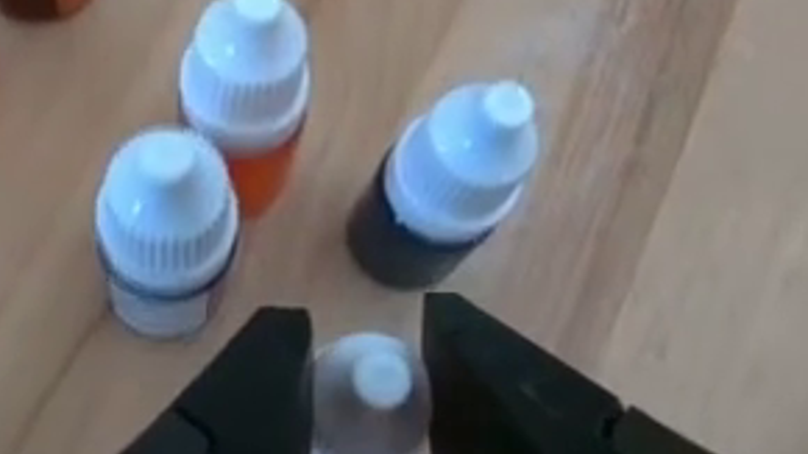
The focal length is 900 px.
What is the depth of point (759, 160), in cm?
16.2
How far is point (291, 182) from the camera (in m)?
0.150
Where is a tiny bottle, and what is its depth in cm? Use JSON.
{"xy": [246, 62], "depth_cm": 11.0}
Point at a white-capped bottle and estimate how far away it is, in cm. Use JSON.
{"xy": [165, 207], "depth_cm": 10.1}
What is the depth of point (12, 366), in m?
0.133
